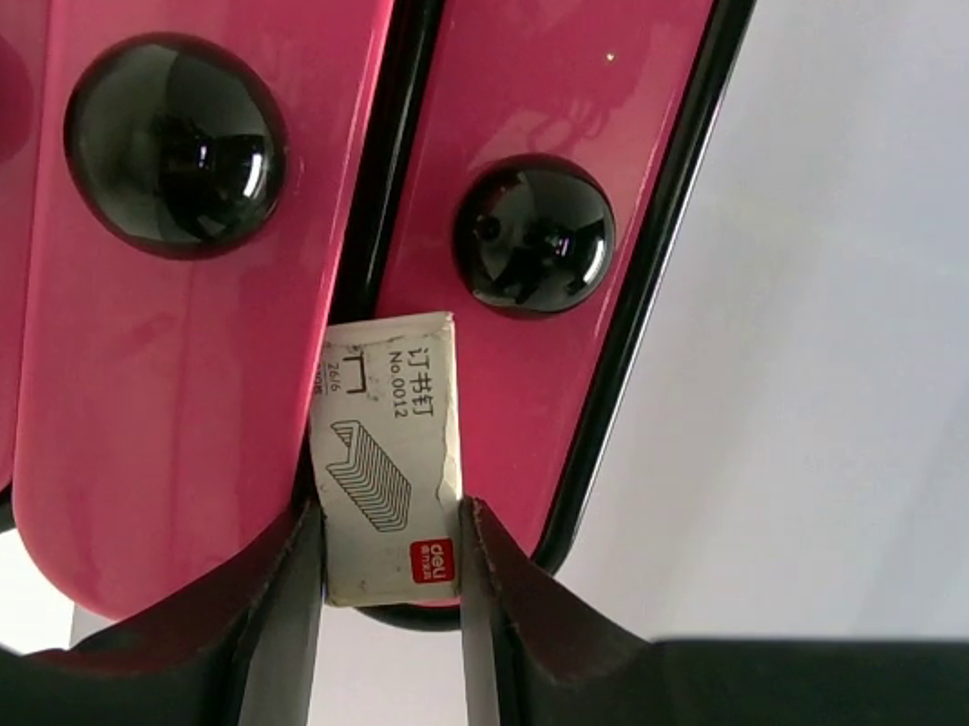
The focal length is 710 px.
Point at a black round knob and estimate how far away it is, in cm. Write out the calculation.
Pixel: (174, 134)
Opposite edges: (175, 37), (175, 256)
Size in the image = 256 - 37 = 219 px
True size: about 2.8 cm
Depth = focal length * true size / size in the image = 710 * 2.8 / 219 = 9.1 cm
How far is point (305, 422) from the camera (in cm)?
13.2
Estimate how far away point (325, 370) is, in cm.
13.5
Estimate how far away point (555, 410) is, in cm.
15.7
